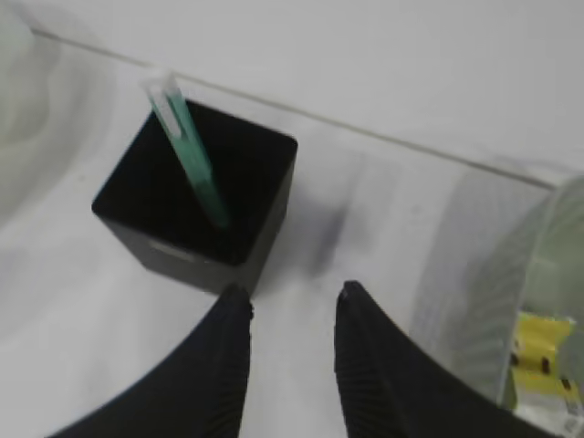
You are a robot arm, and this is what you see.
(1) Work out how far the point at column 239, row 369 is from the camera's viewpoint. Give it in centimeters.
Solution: Roughly 9.9 cm.
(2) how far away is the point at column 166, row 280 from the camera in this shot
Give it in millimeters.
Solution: Roughly 290 mm.
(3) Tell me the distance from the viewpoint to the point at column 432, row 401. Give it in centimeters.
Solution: Roughly 6.7 cm.
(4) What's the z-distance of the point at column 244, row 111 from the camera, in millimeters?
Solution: Roughly 348 mm.
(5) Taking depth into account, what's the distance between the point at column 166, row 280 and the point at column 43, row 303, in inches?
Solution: Roughly 2.9 in.
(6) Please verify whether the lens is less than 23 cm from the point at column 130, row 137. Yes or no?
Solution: No.
